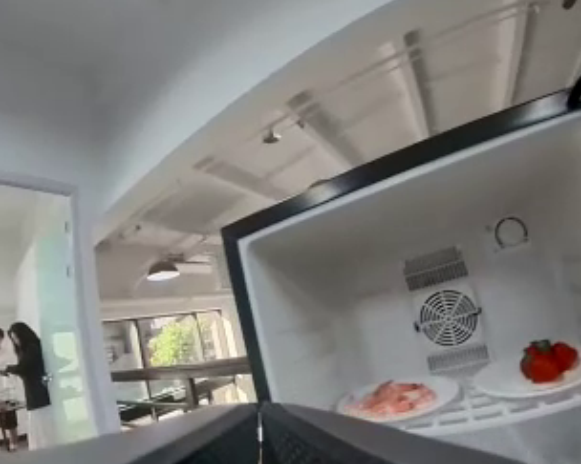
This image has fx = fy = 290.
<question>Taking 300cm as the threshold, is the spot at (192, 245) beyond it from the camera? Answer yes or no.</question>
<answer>yes</answer>
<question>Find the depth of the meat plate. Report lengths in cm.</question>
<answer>30.6cm</answer>
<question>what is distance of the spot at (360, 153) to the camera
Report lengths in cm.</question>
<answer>452.0cm</answer>
